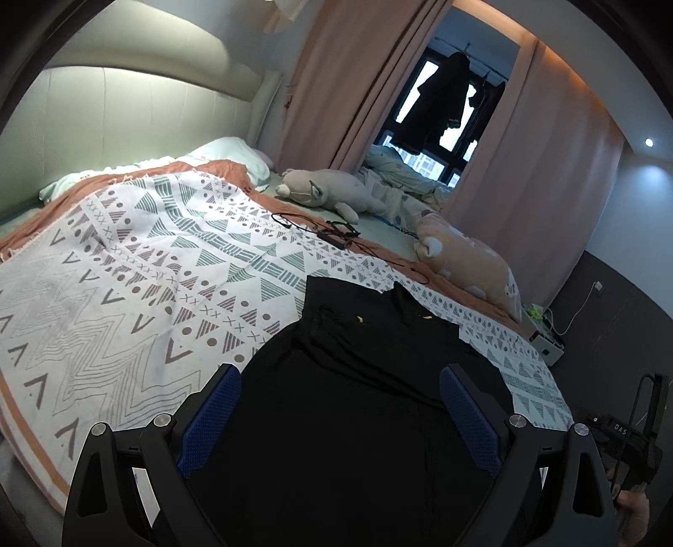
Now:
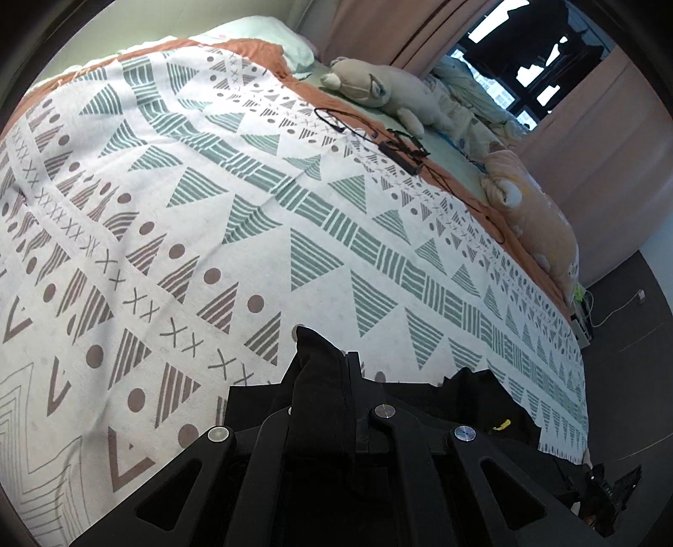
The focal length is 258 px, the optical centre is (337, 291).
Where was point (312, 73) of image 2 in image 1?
[269, 185]
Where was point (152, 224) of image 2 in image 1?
[190, 272]
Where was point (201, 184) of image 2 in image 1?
[211, 257]
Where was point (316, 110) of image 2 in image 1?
[273, 215]
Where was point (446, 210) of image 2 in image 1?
[367, 267]
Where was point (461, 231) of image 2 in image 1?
[380, 278]
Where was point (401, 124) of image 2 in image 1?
[338, 215]
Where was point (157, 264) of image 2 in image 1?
[196, 286]
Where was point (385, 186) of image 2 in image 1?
[318, 257]
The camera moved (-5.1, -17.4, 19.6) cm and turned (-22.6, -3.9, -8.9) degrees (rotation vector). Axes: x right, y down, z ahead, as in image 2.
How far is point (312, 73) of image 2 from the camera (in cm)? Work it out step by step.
Match in image 1: (269, 185)
Lens distortion: too large to triangulate
Depth: about 65.4 cm
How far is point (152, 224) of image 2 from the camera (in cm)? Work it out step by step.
Match in image 1: (190, 272)
Lens distortion: too large to triangulate
Depth: about 18.8 cm
